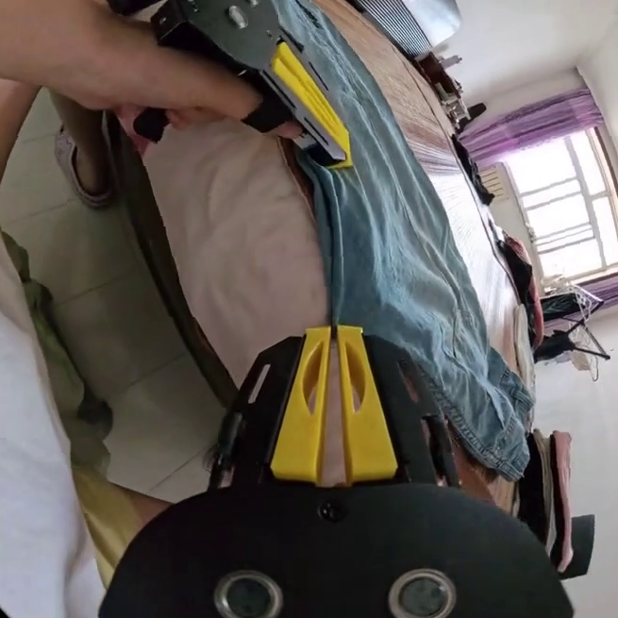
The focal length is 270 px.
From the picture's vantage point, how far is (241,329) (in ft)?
0.95

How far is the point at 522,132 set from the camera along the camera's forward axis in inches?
128.62

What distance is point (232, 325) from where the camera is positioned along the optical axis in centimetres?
29.2

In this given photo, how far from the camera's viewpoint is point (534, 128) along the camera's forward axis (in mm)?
3083

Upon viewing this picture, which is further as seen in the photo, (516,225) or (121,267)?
(516,225)

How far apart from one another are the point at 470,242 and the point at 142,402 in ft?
4.11

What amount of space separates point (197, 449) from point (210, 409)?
157 millimetres

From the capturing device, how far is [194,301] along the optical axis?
1.013 feet

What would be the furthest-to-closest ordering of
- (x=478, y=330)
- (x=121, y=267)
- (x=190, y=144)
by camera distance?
(x=121, y=267)
(x=478, y=330)
(x=190, y=144)

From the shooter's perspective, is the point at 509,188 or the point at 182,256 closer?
the point at 182,256

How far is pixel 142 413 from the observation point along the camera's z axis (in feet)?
2.52

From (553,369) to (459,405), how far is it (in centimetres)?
496.9

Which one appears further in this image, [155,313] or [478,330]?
[155,313]

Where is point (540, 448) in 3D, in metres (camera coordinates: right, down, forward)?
(0.872, 0.557, 0.704)

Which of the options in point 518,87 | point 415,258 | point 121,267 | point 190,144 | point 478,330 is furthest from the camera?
point 518,87

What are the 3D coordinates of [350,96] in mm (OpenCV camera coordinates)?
(60, -353, 359)

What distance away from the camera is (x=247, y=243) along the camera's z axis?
27.1 cm

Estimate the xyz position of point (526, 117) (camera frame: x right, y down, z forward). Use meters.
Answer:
(3.901, -3.549, 3.075)

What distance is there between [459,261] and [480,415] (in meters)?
0.34

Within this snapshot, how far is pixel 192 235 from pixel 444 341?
1.257 feet

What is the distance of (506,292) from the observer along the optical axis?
1149mm

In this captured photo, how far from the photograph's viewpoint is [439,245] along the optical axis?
0.48 m

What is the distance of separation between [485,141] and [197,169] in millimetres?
5753
